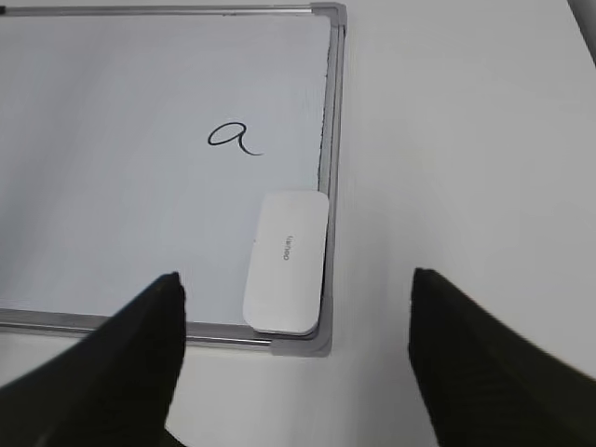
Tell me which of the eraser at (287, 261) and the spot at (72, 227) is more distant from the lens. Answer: the spot at (72, 227)
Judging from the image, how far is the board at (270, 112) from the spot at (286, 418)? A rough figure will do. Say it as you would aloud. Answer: thirty-one centimetres
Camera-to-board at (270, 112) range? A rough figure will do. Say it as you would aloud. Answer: fifty centimetres
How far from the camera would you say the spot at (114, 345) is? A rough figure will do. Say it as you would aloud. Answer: eight centimetres
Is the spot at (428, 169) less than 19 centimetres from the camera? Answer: no
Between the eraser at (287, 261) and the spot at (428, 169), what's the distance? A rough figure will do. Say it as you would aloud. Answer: eighteen centimetres
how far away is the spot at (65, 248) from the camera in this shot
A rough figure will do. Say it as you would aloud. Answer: forty-four centimetres
